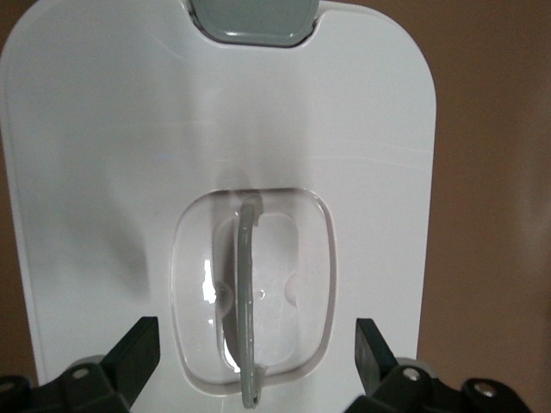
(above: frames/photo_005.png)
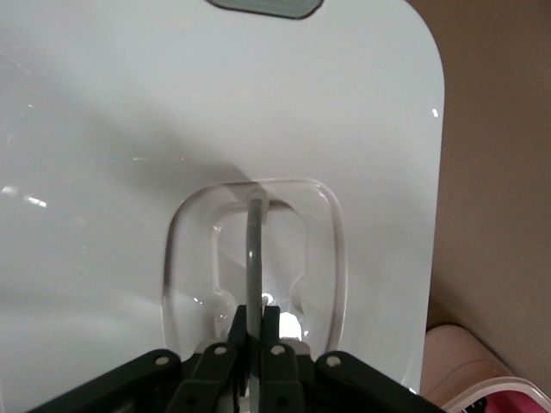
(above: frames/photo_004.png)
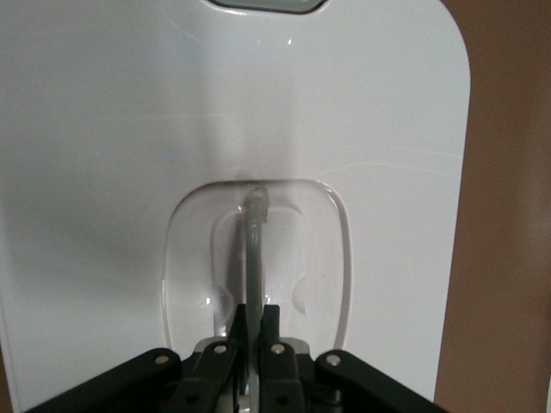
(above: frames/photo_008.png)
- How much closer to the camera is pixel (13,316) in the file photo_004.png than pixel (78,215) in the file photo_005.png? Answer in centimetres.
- 2.4 centimeters
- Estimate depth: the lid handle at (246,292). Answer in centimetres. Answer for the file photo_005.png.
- 19.5 centimeters
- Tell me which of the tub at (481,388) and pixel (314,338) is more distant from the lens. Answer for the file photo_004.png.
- the tub at (481,388)
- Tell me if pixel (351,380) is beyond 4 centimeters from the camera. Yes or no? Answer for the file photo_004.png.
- yes
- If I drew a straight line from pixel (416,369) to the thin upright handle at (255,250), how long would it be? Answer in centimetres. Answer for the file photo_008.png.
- 16.3 centimeters
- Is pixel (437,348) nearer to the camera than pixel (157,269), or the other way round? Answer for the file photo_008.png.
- pixel (157,269)
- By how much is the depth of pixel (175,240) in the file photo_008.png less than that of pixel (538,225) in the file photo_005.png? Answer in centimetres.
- 28.2 centimeters
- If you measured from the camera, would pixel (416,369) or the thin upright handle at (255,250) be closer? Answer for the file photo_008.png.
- the thin upright handle at (255,250)
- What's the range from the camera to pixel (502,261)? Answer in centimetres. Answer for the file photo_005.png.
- 44.3 centimeters
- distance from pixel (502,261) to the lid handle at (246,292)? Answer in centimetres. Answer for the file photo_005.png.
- 40.4 centimeters
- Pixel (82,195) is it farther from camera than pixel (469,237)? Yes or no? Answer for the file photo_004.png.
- no
